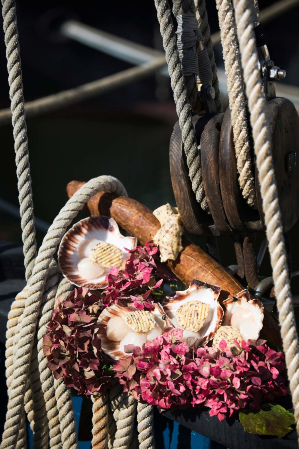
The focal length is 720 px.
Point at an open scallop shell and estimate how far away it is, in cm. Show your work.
Position in the image: (81, 242)
Opposite edges: (64, 276), (115, 221)
Span in the image = √((115 − 64)² + (276 − 221)²) = 75 px
Real span ≈ 11.9 cm
Depth = focal length × real span / span in the image = 720 × 11.9 / 75 = 114.2 cm
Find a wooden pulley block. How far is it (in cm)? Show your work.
Position in the image: (184, 183)
Opposite edges: (177, 122), (195, 234)
Span in the image = √((195 − 177)² + (234 − 122)²) = 113 px
Real span ≈ 17.0 cm
Depth = focal length × real span / span in the image = 720 × 17.0 / 113 = 108.3 cm
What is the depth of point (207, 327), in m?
0.993
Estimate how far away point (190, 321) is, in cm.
98.3
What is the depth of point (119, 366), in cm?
97.1
